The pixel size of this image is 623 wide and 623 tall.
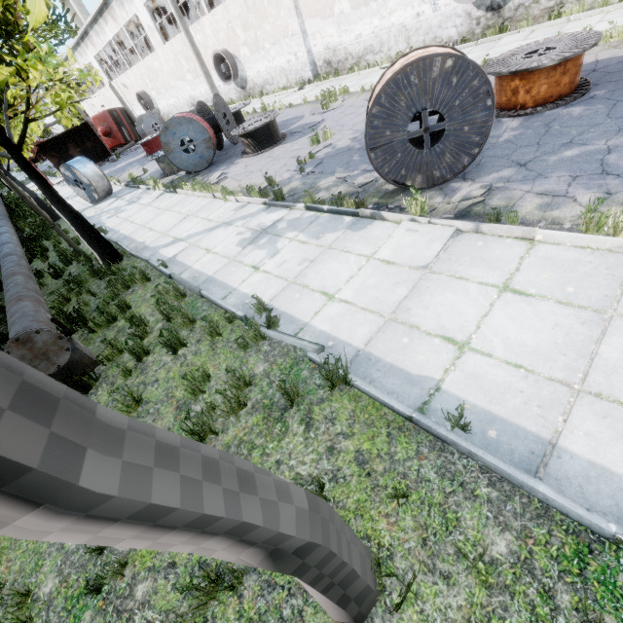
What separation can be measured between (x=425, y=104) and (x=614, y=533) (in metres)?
5.71

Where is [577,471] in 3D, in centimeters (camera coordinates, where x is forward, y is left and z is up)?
(239, -204, -123)

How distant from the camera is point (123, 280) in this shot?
7.26 meters

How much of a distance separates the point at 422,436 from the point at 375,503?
74cm

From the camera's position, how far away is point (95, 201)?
15.8 meters

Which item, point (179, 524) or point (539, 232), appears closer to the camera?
point (179, 524)

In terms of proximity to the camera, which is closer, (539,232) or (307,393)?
(307,393)

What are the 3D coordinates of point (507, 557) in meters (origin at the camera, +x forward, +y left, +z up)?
(2.20, -1.38, -1.73)

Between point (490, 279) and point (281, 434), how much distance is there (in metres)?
3.19

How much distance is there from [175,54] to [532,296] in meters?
34.7

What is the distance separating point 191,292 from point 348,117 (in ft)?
30.8

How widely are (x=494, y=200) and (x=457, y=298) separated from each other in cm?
233

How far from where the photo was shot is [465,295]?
3.93 m

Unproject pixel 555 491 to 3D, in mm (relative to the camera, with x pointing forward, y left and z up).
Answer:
(2244, -1757, -1294)

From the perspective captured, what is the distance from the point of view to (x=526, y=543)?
2211mm

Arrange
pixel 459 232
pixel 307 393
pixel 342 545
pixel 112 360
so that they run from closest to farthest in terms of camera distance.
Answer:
pixel 342 545 → pixel 307 393 → pixel 459 232 → pixel 112 360

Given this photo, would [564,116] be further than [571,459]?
Yes

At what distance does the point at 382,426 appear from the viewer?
3.13 meters

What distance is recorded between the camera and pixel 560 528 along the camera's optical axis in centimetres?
221

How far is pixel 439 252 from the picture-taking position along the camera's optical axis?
4641 mm

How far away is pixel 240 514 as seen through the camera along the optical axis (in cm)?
114

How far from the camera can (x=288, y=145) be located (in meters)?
11.6

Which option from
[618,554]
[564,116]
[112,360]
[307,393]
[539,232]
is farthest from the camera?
[564,116]
